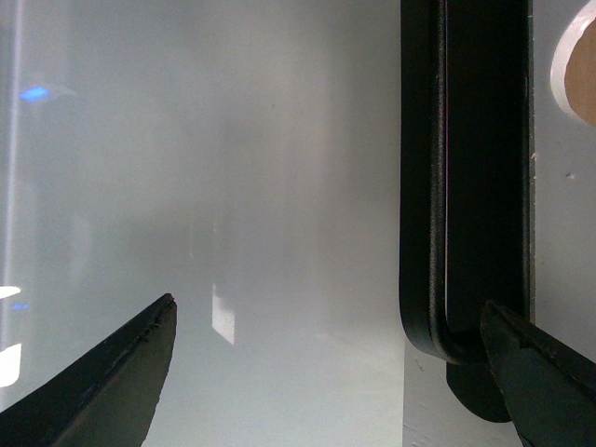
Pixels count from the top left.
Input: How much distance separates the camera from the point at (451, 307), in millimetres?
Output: 106 millimetres
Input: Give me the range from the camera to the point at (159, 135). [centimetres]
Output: 22.5 centimetres
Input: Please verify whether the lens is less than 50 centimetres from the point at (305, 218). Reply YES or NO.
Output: YES
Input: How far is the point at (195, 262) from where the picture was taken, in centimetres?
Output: 23.5 centimetres
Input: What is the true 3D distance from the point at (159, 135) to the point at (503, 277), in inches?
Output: 7.8 inches
